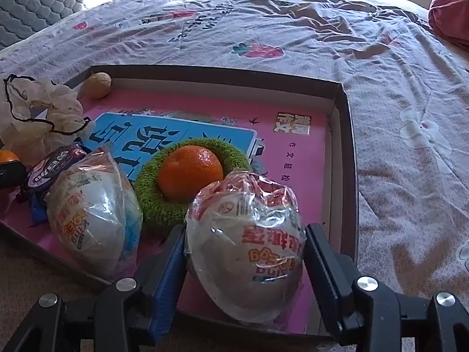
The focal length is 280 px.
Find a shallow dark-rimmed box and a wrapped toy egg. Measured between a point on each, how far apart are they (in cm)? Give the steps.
Shallow dark-rimmed box: at (348, 160), depth ≈ 17.0 cm
Wrapped toy egg: at (247, 257), depth ≈ 8.8 cm
Gap across the image ≈ 7.2 cm
Depth gap = 17.0 - 8.8 = 8.2 cm
Distance = sqrt(gap across the image^2 + depth gap^2) = sqrt(7.2^2 + 8.2^2) = 10.9 cm
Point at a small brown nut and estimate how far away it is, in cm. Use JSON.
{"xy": [97, 85], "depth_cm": 27.5}
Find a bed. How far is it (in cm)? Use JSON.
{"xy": [409, 79], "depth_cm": 33.5}
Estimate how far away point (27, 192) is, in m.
0.14
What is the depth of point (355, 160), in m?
0.16
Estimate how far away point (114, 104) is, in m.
0.28
